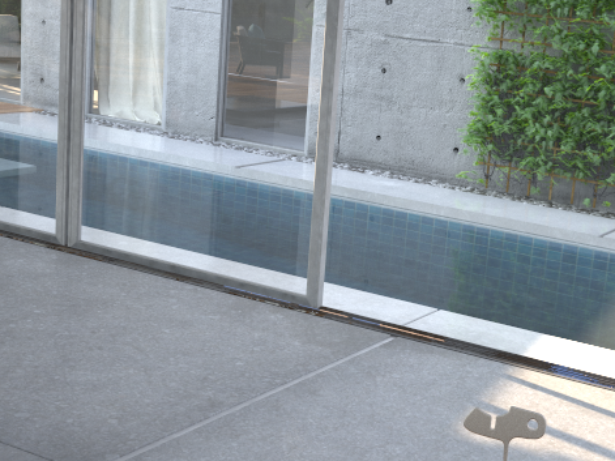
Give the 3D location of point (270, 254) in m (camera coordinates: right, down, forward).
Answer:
(-0.20, 0.13, 6.40)

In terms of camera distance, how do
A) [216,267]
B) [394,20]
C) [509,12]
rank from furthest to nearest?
[394,20] > [509,12] > [216,267]

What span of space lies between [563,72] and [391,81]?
1.81 m

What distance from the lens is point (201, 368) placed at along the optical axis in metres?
5.26

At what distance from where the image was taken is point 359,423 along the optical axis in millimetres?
4723

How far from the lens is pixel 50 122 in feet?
23.6

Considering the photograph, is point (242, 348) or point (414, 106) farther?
point (414, 106)

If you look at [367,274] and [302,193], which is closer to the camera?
[302,193]

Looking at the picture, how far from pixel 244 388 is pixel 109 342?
0.83 m

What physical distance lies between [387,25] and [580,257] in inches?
131

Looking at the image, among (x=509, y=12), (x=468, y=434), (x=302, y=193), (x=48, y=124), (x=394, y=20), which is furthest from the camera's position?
(x=394, y=20)

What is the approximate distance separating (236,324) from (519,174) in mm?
4687

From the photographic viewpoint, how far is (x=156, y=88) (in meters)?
6.69

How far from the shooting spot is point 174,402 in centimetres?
484

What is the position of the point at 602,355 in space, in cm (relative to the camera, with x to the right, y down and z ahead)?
(150, 64, 578)

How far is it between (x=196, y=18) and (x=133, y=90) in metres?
0.62

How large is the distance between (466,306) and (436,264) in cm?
98

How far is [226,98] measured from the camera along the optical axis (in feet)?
21.1

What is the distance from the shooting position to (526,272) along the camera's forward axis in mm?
7645

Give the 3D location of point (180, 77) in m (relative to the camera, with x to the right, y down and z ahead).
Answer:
(-0.70, -0.85, 6.58)

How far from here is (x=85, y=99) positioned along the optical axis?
7004mm

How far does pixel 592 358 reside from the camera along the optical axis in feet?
18.8

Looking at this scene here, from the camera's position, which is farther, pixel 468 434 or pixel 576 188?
pixel 576 188
